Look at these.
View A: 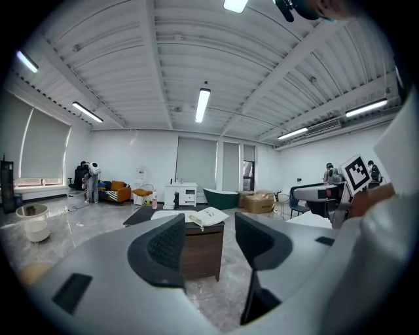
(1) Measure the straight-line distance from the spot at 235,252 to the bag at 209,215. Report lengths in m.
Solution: 1.00 m
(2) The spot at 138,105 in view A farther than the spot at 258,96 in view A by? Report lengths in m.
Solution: 0.44 m
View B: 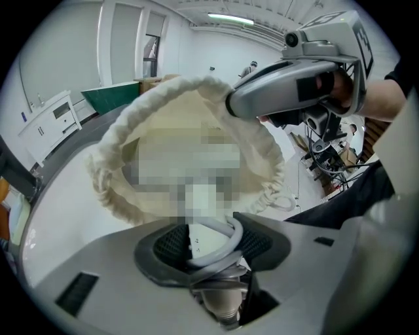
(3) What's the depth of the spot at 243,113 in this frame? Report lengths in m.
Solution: 0.08 m
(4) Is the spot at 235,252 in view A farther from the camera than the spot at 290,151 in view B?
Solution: yes
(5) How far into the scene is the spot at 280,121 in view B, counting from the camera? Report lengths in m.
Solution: 0.12 m
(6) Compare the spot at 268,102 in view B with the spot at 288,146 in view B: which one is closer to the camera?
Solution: the spot at 268,102 in view B
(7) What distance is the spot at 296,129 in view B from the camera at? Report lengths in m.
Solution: 3.04 m
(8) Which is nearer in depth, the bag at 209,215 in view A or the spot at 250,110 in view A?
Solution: the bag at 209,215 in view A
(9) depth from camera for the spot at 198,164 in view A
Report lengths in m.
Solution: 3.63 m
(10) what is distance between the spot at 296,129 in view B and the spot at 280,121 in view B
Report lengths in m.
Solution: 4.68 m
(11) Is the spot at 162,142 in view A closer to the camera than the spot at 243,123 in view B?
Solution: no
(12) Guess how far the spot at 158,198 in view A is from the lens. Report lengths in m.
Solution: 3.08 m
